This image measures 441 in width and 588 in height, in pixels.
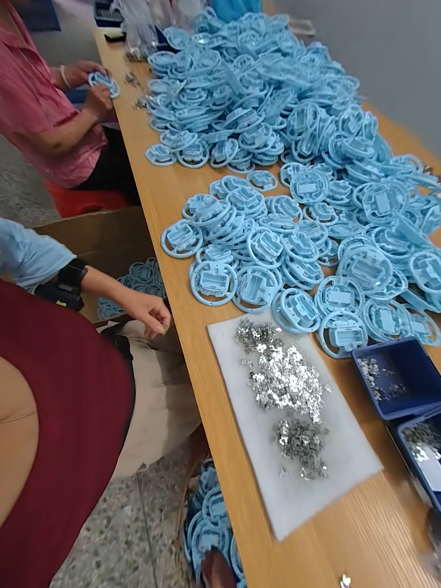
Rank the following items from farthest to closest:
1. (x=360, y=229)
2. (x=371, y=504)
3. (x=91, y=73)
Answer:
(x=91, y=73), (x=360, y=229), (x=371, y=504)

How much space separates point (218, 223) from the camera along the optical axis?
0.46 m

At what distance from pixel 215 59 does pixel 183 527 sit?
1702 mm

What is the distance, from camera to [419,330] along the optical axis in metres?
0.44

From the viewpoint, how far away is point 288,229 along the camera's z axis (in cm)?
48.0

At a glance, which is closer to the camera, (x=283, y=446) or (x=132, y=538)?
(x=283, y=446)

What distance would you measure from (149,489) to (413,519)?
0.90 metres

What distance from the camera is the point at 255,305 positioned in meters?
0.44

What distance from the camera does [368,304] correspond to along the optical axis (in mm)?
443

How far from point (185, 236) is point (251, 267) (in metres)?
0.18

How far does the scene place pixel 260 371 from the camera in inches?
15.02

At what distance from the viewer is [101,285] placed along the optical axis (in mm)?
362

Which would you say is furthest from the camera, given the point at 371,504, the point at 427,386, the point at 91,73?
the point at 91,73

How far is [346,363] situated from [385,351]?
9.9cm

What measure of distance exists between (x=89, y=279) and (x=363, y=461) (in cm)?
57.6

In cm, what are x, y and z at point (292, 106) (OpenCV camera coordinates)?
(24.2, -63.1, 65.4)

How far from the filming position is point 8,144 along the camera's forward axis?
5.380 ft

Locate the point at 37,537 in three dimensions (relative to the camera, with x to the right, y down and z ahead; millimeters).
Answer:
(-138, 183, 146)

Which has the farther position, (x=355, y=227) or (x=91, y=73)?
(x=91, y=73)

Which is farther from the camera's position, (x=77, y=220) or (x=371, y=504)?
(x=77, y=220)

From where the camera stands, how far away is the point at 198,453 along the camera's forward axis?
1.979 feet

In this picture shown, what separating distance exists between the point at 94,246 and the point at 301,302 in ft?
3.04

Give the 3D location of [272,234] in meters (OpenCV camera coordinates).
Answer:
(0.121, -0.139, 0.453)
